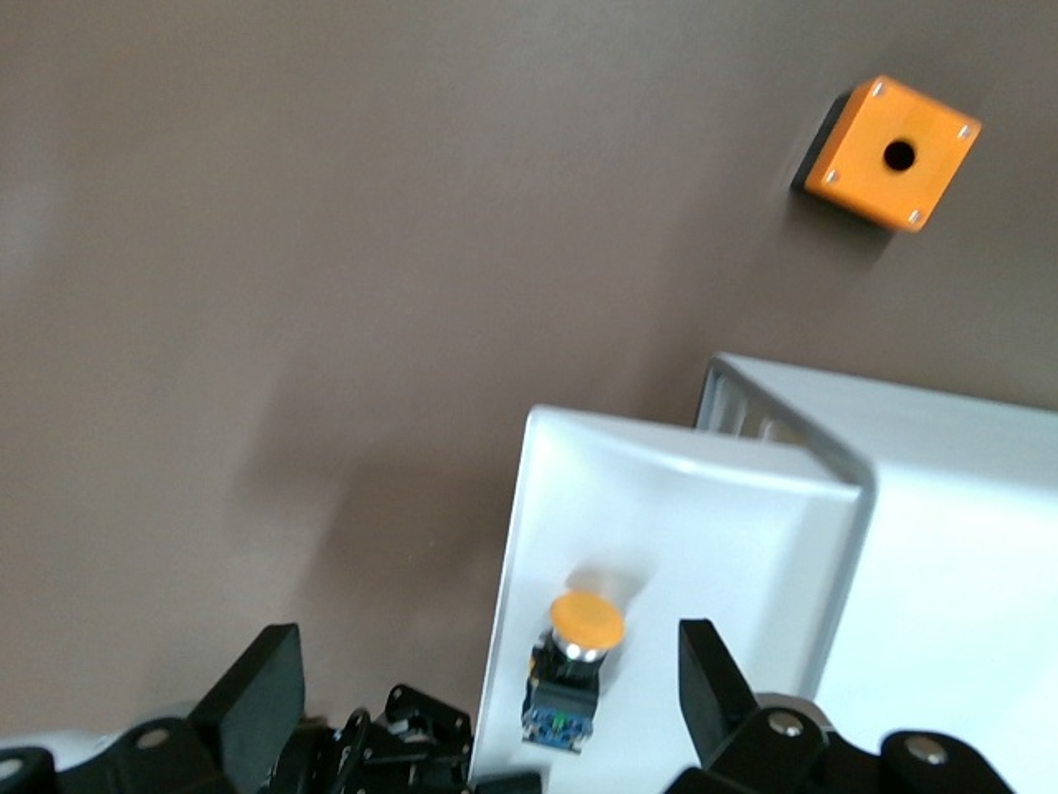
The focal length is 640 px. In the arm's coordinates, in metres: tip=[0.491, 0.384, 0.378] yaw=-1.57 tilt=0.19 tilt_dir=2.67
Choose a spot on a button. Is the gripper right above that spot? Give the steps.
Button: pixel (571, 657)
Where the gripper would land: (531, 444)
Gap right in the image: about 0.019 m
Gap up in the image: about -0.100 m
Image right, in the arm's axes = (cos(yaw), sin(yaw)) = (cos(-1.57), sin(-1.57)) = (0.001, -1.000)
Image up, in the arm's axes = (-sin(yaw), cos(yaw)) = (1.000, 0.001)
Move = gap right * image right + gap up * image up = 0.019 * (0.001, -1.000) + (-0.100) * (1.000, 0.001) = (-0.100, -0.019) m
Target = tip + move = (0.491, 0.384) + (-0.100, -0.019) = (0.391, 0.365) m
Length of the move = sqrt((-0.100)^2 + (-0.019)^2) = 0.102 m
Lined up (within 0.02 m)? 0.102 >= 0.02, so no
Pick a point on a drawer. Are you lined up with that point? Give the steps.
Drawer: pixel (662, 497)
Where the gripper would land: (531, 444)
Gap right in the image: about 0.060 m
Gap up in the image: about -0.024 m
Image right, in the arm's axes = (cos(yaw), sin(yaw)) = (cos(-1.57), sin(-1.57)) = (0.001, -1.000)
Image up, in the arm's axes = (-sin(yaw), cos(yaw)) = (1.000, 0.001)
Move = gap right * image right + gap up * image up = 0.060 * (0.001, -1.000) + (-0.024) * (1.000, 0.001) = (-0.024, -0.060) m
Target = tip + move = (0.491, 0.384) + (-0.024, -0.060) = (0.467, 0.324) m
Length of the move = sqrt((-0.024)^2 + (-0.060)^2) = 0.065 m
Lined up (within 0.02 m)? 0.065 >= 0.02, so no
